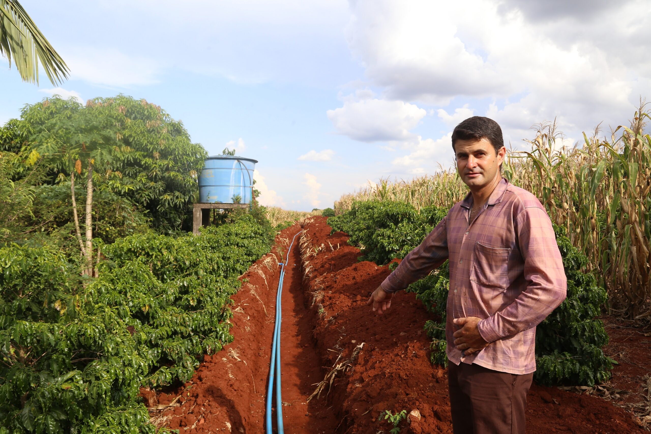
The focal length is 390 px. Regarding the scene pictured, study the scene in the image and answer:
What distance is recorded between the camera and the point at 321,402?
4578 mm

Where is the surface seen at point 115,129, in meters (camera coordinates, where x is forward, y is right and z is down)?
(11.38, -6.12, -2.56)

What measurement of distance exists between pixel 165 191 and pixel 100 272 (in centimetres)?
1008

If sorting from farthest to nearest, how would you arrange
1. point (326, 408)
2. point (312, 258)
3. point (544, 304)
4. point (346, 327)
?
1. point (312, 258)
2. point (346, 327)
3. point (326, 408)
4. point (544, 304)

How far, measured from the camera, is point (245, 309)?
21.5ft

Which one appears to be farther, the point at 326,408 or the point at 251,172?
the point at 251,172

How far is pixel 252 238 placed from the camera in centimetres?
1080

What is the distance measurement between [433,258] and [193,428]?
2.83 m

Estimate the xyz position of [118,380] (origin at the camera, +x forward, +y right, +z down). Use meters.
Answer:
(2.75, -1.46, 1.15)

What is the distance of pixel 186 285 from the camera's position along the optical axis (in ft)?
14.4

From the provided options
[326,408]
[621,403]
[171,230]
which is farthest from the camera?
[171,230]

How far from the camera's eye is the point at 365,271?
7168 millimetres

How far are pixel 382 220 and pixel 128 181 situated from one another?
7.81 m

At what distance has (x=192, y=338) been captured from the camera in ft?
14.0

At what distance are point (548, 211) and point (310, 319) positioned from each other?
428 centimetres

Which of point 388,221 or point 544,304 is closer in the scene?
point 544,304

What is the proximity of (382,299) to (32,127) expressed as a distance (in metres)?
12.8

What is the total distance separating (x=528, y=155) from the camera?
4.94 meters

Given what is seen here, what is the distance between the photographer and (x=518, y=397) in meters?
1.61

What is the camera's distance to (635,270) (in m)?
4.48

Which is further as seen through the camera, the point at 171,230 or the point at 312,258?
the point at 171,230

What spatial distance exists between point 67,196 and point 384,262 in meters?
7.65

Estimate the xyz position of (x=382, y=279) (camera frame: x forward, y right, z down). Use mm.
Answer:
(6277, 917, 1000)
